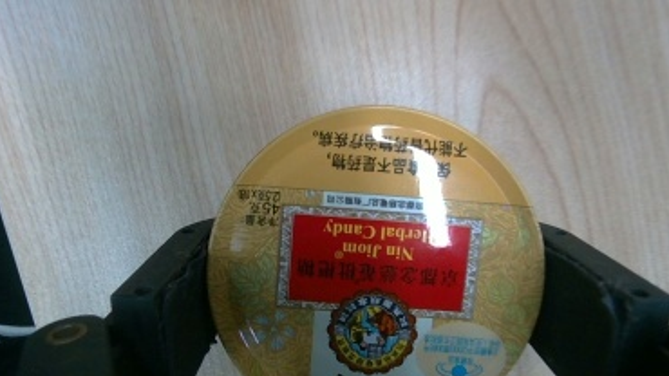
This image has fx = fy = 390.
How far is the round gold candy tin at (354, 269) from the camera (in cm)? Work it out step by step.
True span ~ 6.2 cm
Opposite edges: (208, 269), (543, 269)
Apparent span = 543 - 208 = 335 px
Depth = focal length * true span / apparent span = 390 * 6.2 / 335 = 7.2 cm
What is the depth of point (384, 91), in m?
0.101
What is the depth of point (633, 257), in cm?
10.6
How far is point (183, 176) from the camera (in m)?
0.102
